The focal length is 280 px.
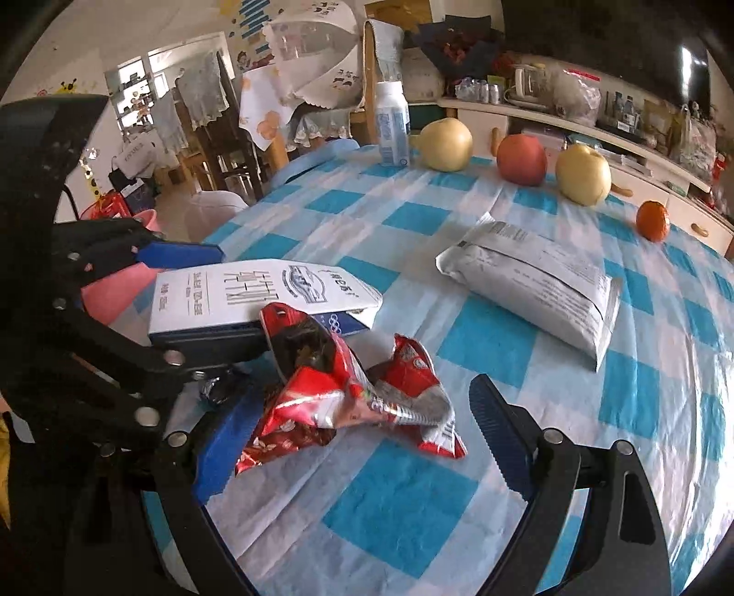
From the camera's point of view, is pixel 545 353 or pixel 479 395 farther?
pixel 545 353

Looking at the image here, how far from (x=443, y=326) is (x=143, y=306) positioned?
0.312m

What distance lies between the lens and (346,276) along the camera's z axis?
19.1 centimetres

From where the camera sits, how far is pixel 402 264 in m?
0.229

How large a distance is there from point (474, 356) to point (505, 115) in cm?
131.1

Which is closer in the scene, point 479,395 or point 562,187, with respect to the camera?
point 479,395

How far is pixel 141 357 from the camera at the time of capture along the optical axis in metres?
0.078

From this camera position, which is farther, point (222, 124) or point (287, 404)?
point (222, 124)

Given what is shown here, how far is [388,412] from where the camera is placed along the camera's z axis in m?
0.099

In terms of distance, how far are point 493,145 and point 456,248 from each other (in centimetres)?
124.0

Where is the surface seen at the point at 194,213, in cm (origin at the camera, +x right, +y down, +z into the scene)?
(-33.4, -17.3, 44.6)

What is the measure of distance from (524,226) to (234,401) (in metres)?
0.286

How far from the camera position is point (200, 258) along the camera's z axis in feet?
0.524

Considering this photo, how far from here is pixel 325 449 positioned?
0.440ft

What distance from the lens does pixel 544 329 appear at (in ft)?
0.522

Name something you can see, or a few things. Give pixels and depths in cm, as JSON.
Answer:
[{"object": "crumpled red snack wrapper", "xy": [349, 390], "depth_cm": 9.4}]

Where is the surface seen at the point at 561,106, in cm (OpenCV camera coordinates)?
(84.2, -86.5, 78.7)

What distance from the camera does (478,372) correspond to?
6.04 inches
